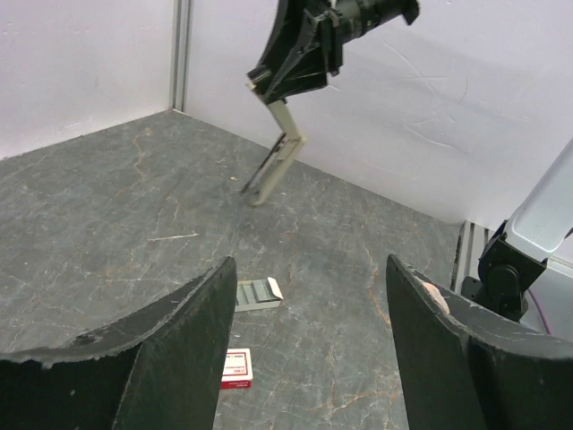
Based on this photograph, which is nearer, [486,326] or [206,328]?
[486,326]

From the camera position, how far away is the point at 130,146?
0.75 metres

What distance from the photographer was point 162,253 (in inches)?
20.86

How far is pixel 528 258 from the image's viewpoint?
430 mm

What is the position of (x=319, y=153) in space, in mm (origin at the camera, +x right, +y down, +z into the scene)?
(74, -136, 861)

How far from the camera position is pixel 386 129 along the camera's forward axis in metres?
0.77

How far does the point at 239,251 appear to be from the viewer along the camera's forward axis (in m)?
0.56

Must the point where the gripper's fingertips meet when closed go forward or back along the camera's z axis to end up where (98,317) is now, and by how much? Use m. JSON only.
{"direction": "forward", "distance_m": 0.281}

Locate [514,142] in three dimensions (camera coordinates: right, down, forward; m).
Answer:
(0.419, -0.133, 0.680)

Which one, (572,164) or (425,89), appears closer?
(572,164)

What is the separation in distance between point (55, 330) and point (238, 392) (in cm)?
19.7

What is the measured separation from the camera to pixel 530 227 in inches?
16.82

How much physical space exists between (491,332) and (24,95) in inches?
30.35

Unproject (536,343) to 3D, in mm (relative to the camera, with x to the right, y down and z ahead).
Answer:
(44, 22, 64)

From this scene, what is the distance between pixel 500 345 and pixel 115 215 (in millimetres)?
584

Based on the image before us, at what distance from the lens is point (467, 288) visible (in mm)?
582

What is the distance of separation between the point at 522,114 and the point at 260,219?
49.7cm

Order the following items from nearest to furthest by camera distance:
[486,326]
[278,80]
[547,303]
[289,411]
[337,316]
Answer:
[486,326]
[289,411]
[278,80]
[337,316]
[547,303]

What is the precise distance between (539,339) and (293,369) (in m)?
0.38

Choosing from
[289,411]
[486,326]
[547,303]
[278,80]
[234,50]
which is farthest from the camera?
[234,50]

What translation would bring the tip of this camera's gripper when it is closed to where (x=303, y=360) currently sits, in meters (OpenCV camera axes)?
(0.010, 0.144, 0.283)

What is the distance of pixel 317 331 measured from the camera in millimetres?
471

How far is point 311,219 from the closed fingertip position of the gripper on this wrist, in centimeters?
52.2

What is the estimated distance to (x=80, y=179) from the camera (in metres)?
0.63

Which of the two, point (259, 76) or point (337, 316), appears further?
point (337, 316)

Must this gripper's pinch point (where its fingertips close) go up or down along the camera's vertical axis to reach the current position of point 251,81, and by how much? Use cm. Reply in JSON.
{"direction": "up", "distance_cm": 17.6}

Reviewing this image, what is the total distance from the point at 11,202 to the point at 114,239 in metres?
0.15
